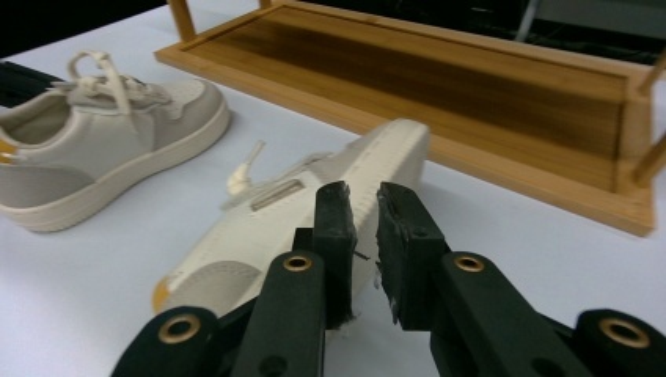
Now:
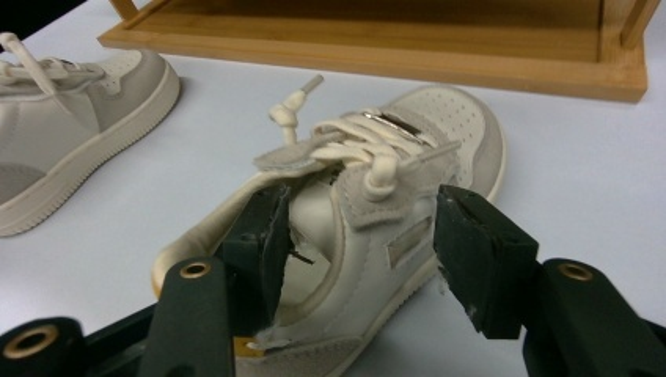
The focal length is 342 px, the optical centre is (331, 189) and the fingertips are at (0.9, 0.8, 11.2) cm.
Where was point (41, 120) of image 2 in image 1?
[108, 132]
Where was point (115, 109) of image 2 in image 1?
[171, 132]
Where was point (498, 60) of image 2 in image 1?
[526, 169]
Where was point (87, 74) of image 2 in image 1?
[158, 99]
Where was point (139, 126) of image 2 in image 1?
[186, 151]
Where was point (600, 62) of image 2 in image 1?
[615, 193]
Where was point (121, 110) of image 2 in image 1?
[176, 134]
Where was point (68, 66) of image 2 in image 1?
[141, 87]
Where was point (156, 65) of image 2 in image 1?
[215, 98]
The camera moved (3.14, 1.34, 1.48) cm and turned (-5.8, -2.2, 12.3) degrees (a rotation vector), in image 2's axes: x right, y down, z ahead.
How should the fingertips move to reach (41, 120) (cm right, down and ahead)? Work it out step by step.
Same point in image 1: (108, 132)
Lens distortion: small
Corrected for the turn = (108, 132) rotated by (5.8, 2.2, -12.3) degrees = (113, 145)
Parallax in x = 113 - 41 = 72 px
Pixels from centre = 113 - 331 = -218 px
Depth = (focal length * move right - pixels from centre * move ahead) / parallax = (342 * 3.14 - (-218) * 1.48) / 72 = (1073.88 - (-322.64)) / 72 = 1396.52 / 72 = 19.4 cm
Right of the camera ≈ -16.6 cm
Down from the camera ≈ -4.0 cm
From the fingertips = (right, down, depth) - fingertips = (-16.6, -4.0, 19.4) - (0.9, 0.8, 11.2) = (-17.5, -4.8, 8.2) cm
Is that point where the fingertips would close? no
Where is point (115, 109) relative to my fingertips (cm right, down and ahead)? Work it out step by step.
Same point in image 1: (171, 132)
Lens distortion: small
Corrected for the turn = (171, 132) rotated by (5.8, 2.2, -12.3) degrees = (172, 132)
Parallax in x = 172 - 115 = 57 px
Pixels from centre = 172 - 331 = -159 px
Depth = (focal length * move right - pixels from centre * move ahead) / parallax = (342 * 3.14 - (-159) * 1.48) / 57 = (1073.88 - (-235.32)) / 57 = 1309.2 / 57 = 23.0 cm
Right of the camera ≈ -14.7 cm
Down from the camera ≈ -5.4 cm
From the fingertips = (right, down, depth) - fingertips = (-14.7, -5.4, 23.0) - (0.9, 0.8, 11.2) = (-15.6, -6.2, 11.8) cm
Is that point where the fingertips would close? no
